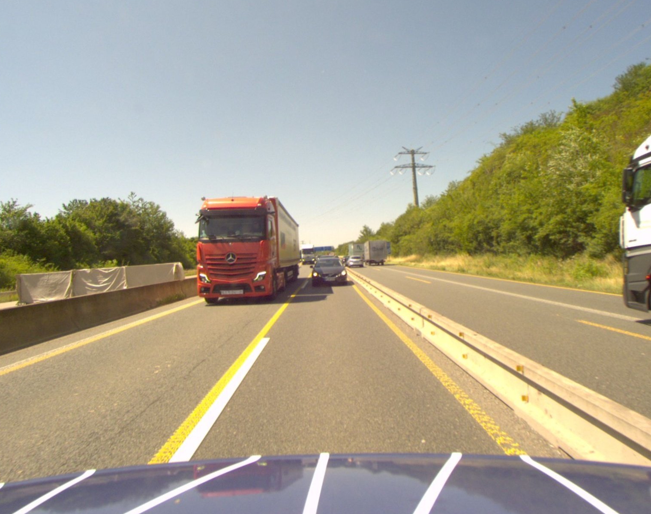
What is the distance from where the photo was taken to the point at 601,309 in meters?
10.1

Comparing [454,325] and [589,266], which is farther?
[589,266]

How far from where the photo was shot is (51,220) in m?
44.1

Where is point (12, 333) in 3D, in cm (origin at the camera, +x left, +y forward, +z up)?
(602, 746, -148)

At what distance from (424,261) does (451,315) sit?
1469 inches

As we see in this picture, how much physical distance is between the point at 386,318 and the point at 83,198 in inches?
2703

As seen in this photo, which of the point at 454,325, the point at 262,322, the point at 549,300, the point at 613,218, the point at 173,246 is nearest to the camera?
the point at 454,325

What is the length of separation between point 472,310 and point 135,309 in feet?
33.1

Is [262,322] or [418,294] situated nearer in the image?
[262,322]

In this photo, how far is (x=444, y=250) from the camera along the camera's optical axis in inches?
1672

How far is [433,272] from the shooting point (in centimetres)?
2935

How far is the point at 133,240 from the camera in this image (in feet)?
196

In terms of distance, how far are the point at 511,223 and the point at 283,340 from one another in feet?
77.1

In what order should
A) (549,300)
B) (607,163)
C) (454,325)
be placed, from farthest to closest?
(607,163) → (549,300) → (454,325)

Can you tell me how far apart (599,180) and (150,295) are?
67.3 feet

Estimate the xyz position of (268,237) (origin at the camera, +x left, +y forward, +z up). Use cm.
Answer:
(196, 1324, 65)

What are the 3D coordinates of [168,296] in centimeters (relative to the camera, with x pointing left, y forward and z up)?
(605, 1494, -150)

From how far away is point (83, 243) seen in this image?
50.7m

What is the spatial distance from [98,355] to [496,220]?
91.3 ft

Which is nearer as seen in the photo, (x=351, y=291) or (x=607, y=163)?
(x=351, y=291)

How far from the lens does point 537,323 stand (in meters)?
8.58

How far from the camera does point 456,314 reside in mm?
10262

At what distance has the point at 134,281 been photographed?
2526 centimetres
